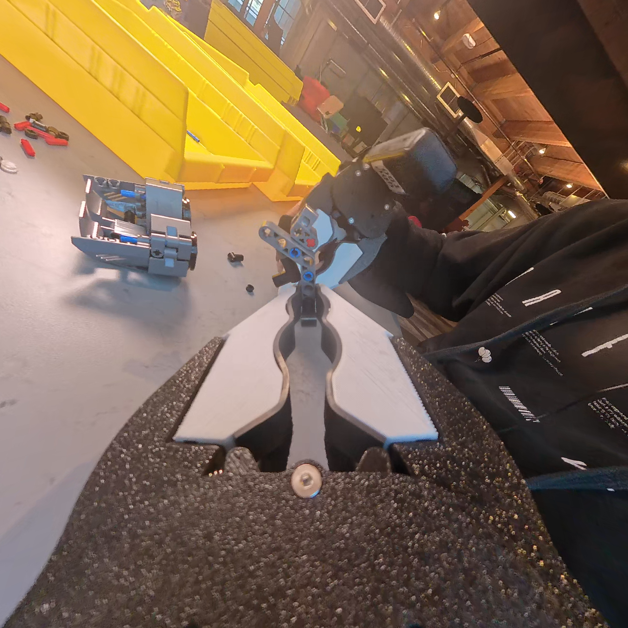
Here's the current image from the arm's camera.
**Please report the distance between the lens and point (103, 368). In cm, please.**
14.2

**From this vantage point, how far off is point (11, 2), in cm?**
22.7

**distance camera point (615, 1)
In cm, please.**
236.5

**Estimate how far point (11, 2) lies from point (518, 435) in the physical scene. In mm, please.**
559

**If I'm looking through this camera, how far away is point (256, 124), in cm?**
39.6

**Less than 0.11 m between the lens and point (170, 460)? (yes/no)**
yes

